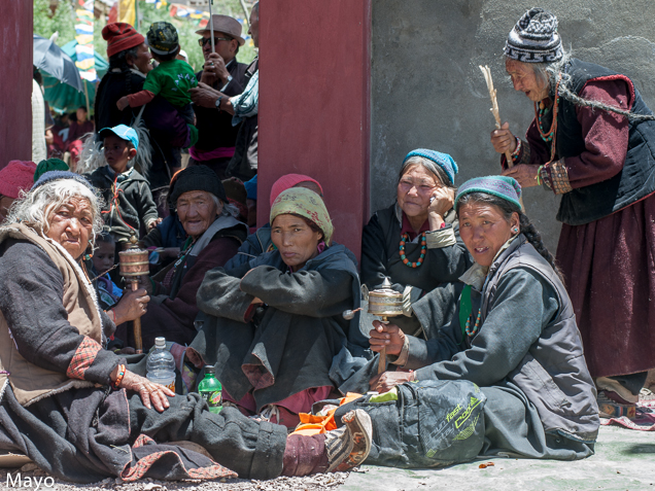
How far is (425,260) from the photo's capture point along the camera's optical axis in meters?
9.26

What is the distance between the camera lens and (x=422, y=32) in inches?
422

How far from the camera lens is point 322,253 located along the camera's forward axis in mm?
8821

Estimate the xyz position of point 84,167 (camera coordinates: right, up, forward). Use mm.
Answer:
(-2037, 658, 13230)

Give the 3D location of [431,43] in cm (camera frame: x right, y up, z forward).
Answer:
(70, 137, 1071)

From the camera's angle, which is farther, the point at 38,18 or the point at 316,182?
the point at 38,18

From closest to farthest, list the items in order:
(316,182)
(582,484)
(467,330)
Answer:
(582,484), (467,330), (316,182)

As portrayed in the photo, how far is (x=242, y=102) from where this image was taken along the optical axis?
12025 millimetres

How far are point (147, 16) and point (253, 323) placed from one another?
36.4 metres

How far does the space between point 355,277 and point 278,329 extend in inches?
20.6

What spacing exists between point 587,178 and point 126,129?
5.08m

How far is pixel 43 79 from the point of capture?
25455 mm

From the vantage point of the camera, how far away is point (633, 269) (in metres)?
8.85

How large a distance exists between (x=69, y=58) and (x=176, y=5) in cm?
2009

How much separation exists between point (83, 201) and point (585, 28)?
4.09 m

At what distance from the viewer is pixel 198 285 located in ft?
31.1

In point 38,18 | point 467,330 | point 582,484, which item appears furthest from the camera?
point 38,18

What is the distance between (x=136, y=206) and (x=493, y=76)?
133 inches

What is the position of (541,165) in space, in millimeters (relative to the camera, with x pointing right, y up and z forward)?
(1243, 467, 9185)

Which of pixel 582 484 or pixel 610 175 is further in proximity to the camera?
pixel 610 175

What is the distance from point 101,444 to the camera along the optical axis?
6748 mm

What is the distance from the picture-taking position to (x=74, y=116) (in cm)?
2780
